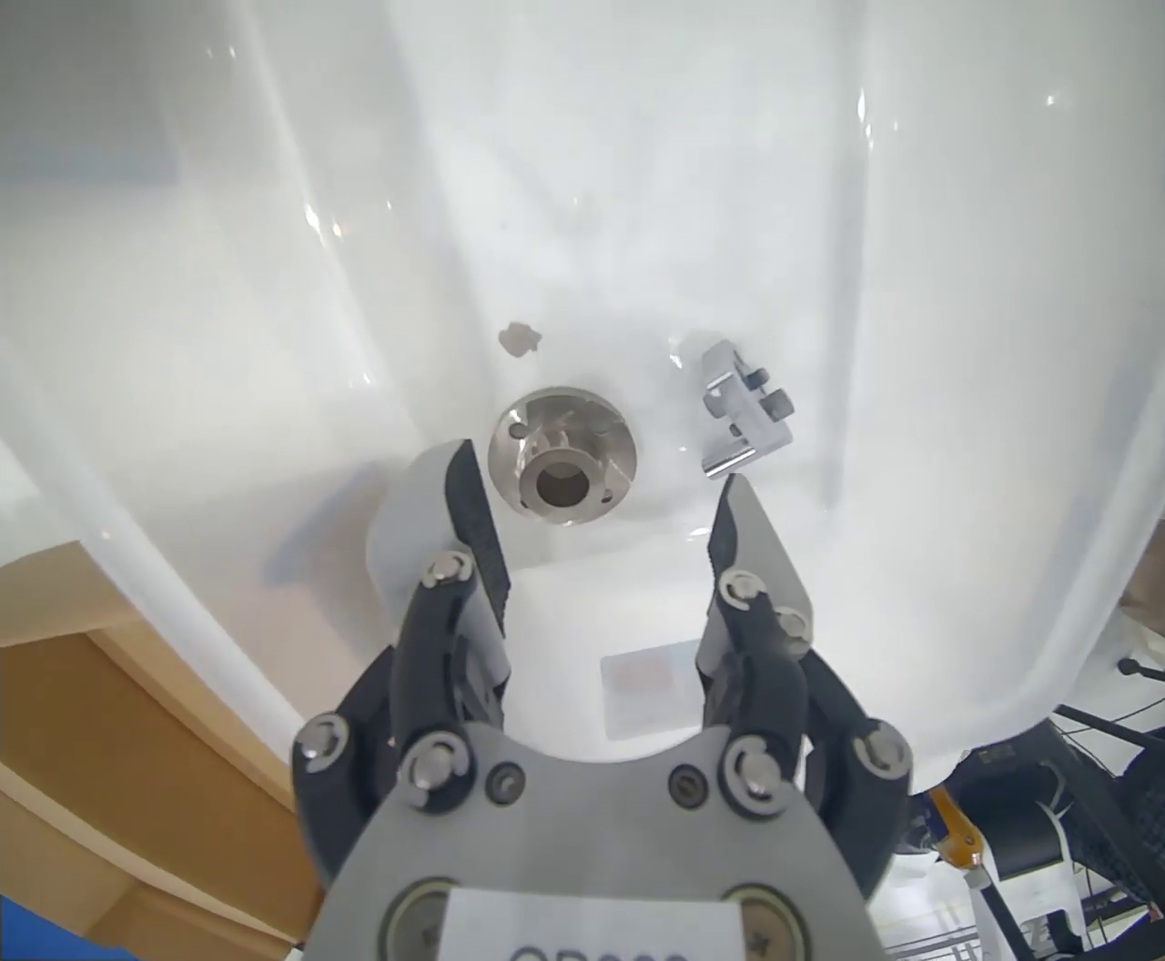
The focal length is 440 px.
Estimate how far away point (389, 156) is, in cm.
12.0
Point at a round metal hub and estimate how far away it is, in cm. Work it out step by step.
Position in the image: (560, 449)
Edge pixels: (493, 434), (634, 476)
Apparent span = sqrt((634 - 493)^2 + (476 - 434)^2) = 147 px
Real span ≈ 4.9 cm
Depth = focal length * real span / apparent span = 440 * 4.9 / 147 = 14.7 cm
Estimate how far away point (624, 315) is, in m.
0.145
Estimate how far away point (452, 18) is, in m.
0.105
